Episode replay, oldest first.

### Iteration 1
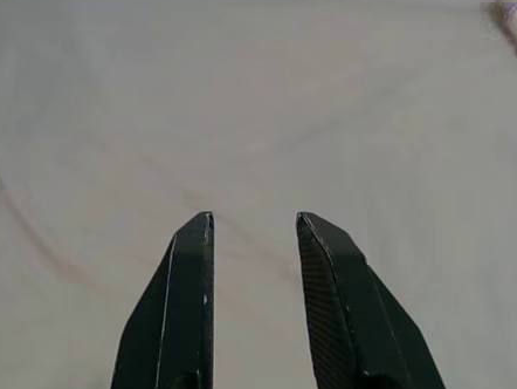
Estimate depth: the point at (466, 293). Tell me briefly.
Looks like 473 millimeters.
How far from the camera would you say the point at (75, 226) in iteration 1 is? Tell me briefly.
Roughly 473 millimeters.

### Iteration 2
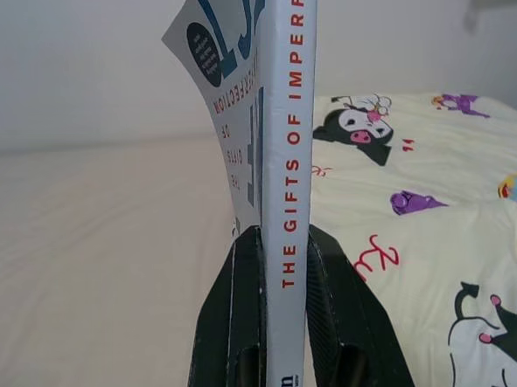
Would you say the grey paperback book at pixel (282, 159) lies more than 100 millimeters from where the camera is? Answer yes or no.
No
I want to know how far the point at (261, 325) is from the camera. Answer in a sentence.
It's about 70 millimeters away.
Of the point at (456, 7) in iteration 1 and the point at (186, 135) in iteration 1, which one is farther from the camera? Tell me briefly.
Farther: the point at (456, 7) in iteration 1
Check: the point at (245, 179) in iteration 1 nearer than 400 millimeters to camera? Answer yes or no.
No
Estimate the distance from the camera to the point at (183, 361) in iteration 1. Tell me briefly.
Around 69 millimeters.
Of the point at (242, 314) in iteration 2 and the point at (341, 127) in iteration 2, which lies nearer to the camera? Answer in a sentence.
It looks like the point at (242, 314) in iteration 2 is nearer.
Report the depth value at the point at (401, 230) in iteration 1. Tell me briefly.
Looks like 516 millimeters.
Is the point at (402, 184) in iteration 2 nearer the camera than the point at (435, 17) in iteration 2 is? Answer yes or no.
Yes
